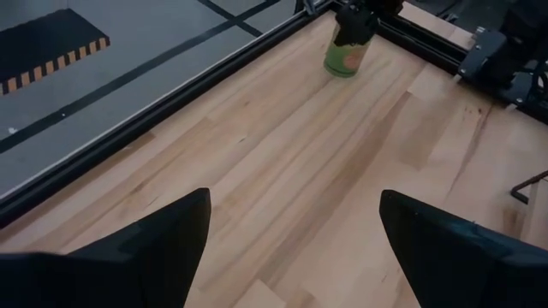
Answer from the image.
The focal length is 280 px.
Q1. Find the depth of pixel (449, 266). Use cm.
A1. 7.2 centimetres

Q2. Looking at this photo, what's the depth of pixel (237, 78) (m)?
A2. 0.484 metres

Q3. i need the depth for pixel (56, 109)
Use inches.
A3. 57.0 inches

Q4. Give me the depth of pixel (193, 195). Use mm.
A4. 97 millimetres

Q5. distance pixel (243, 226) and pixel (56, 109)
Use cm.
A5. 160.2 centimetres

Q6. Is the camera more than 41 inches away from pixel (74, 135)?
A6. Yes

